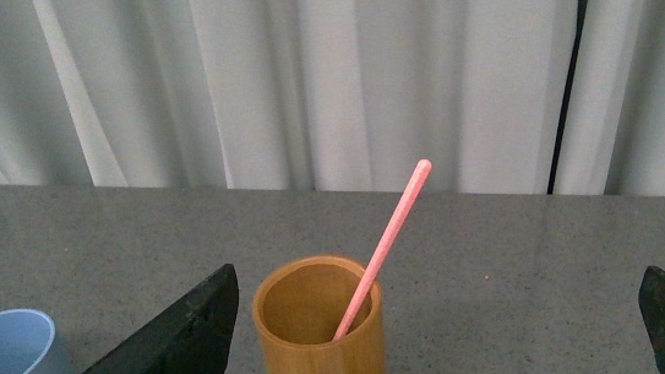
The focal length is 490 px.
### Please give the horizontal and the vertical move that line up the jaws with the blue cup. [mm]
left 229; down 198

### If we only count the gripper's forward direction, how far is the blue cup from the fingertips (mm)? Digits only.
129

